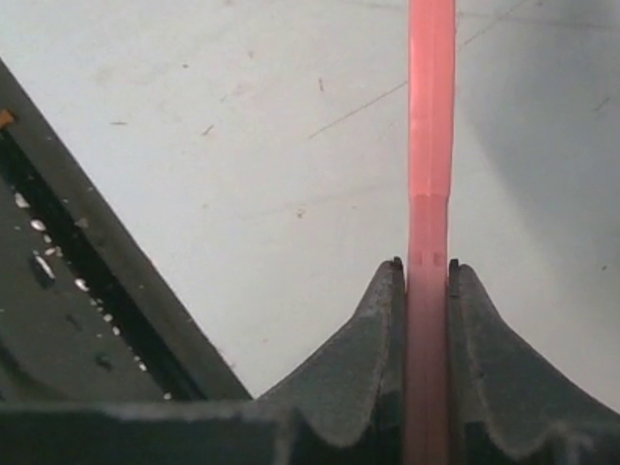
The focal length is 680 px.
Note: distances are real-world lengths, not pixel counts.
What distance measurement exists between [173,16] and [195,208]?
9.0 cm

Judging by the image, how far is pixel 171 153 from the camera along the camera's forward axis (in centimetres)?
33.5

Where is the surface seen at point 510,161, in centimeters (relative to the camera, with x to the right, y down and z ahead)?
(10.3, -3.7, 33.5)

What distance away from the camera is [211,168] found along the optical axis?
336mm

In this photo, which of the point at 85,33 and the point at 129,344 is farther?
the point at 129,344

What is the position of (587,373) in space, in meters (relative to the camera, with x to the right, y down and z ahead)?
(0.152, 0.078, 0.354)

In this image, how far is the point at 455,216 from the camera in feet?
1.12

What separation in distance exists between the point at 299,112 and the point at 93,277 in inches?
4.91

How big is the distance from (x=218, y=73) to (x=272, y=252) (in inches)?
3.52

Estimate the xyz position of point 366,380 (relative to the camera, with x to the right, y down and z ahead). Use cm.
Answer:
(0.7, 1.8, 8.4)

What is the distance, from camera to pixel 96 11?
325 millimetres

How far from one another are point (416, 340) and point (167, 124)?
0.831 ft

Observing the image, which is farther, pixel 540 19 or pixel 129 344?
pixel 129 344

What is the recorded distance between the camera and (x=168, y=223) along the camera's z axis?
340mm

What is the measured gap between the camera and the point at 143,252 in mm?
345

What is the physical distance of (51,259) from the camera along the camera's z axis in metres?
0.34

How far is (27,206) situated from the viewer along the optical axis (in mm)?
338

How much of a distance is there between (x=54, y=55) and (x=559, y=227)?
25.7 centimetres

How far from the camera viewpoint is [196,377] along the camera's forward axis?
35.5 centimetres

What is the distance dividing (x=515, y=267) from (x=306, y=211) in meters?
0.11
